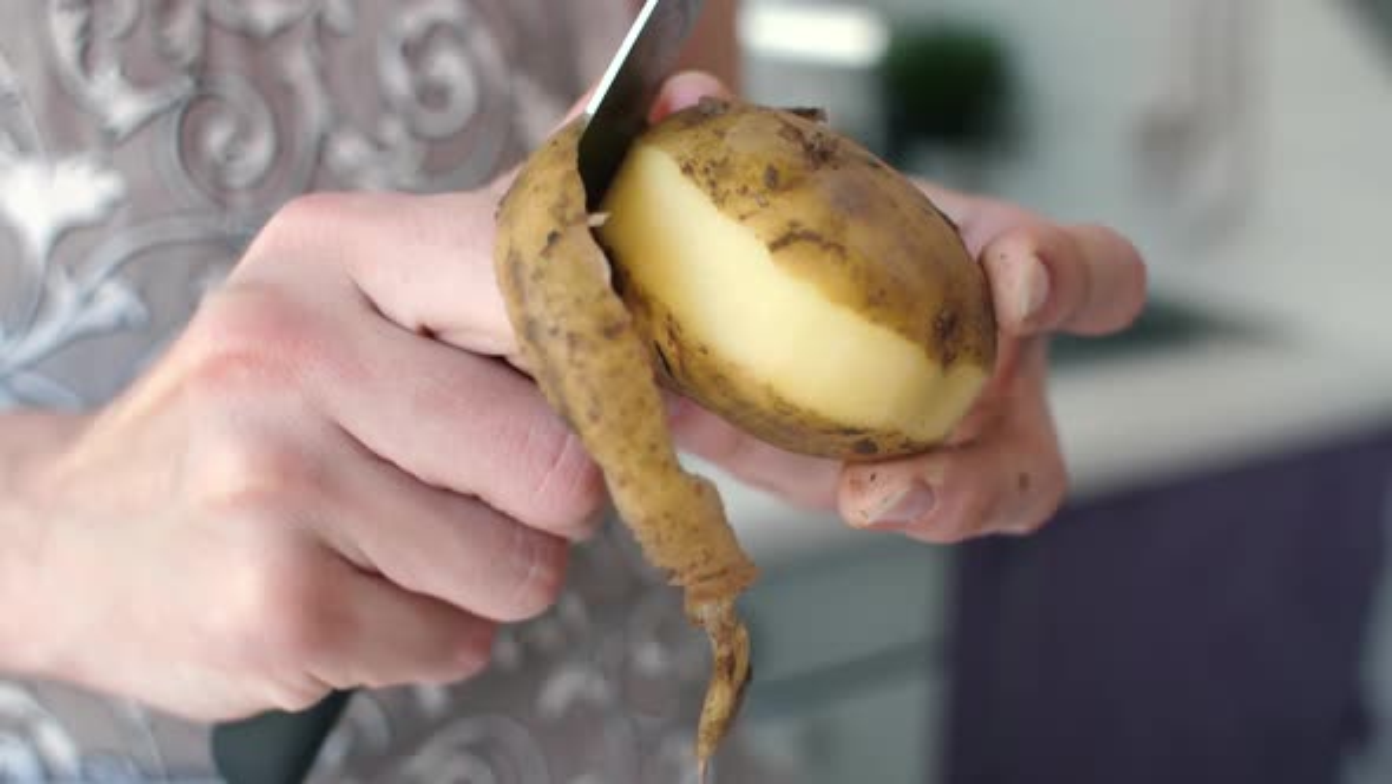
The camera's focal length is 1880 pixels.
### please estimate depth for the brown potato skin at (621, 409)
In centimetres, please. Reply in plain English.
The depth is 35.2 cm.

